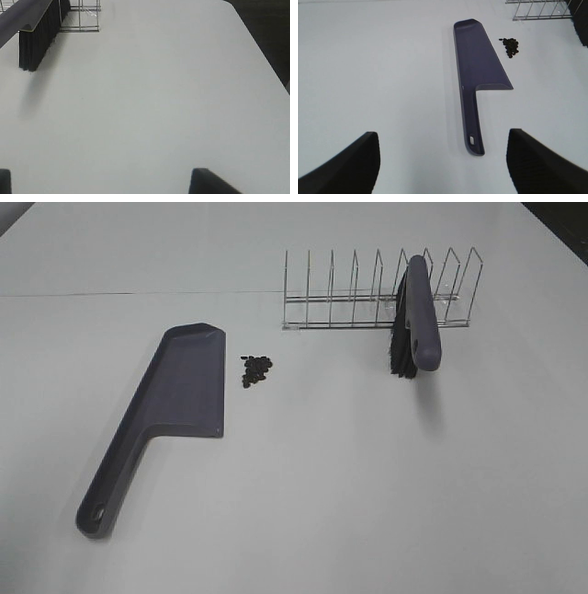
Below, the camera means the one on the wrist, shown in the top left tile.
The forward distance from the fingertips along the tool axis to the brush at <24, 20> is 0.383 meters.
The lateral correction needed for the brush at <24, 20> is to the left.
